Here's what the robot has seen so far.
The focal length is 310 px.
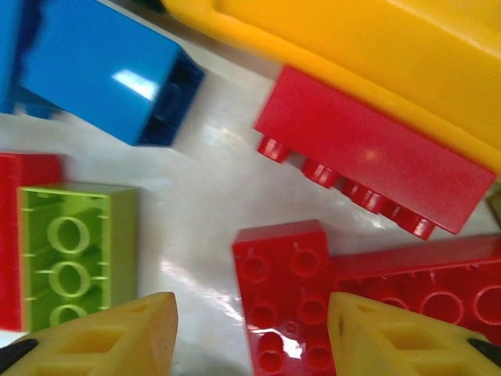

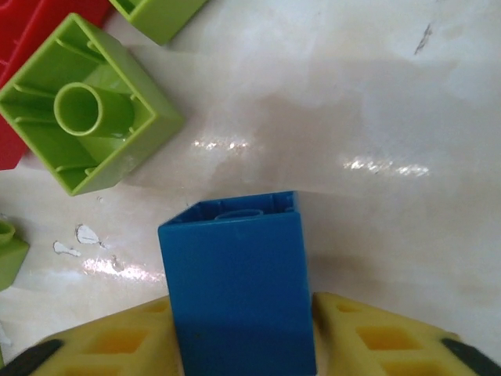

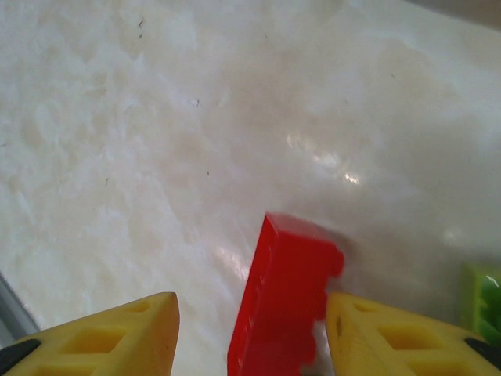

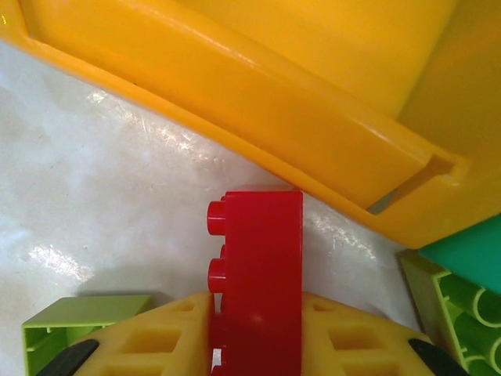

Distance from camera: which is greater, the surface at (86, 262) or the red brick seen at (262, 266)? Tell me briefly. The surface at (86, 262) lies farther out.
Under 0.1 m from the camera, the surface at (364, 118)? yes
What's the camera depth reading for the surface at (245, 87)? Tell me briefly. 0.06 m.
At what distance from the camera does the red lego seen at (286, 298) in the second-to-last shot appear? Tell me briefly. Its depth is about 0.10 m.
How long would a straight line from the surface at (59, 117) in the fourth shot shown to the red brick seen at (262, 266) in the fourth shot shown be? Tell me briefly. The distance is about 0.09 m.
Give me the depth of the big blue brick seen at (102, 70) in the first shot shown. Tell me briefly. 0.09 m.
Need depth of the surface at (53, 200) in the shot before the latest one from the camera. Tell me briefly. About 0.19 m.
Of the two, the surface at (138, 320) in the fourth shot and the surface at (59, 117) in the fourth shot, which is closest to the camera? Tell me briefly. Looks like the surface at (138, 320) in the fourth shot.
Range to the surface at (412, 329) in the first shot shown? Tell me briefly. I'd say 0.07 m.
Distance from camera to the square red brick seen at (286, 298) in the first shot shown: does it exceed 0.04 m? yes
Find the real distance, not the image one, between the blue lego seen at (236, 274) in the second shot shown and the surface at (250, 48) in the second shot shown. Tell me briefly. The distance is about 0.06 m.
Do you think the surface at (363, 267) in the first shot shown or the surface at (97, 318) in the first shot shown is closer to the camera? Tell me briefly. The nearer one is the surface at (97, 318) in the first shot shown.
